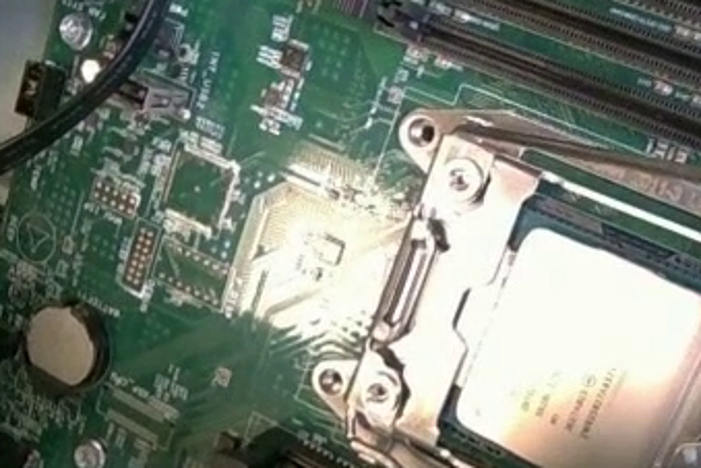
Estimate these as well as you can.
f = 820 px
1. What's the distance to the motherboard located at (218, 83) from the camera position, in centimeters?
17.6 centimeters from the camera.
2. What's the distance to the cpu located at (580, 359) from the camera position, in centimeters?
14.9 centimeters from the camera.
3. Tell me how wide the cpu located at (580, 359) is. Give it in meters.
0.038 meters, roughly.
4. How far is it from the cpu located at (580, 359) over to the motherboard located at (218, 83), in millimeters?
They're about 97 millimeters apart.
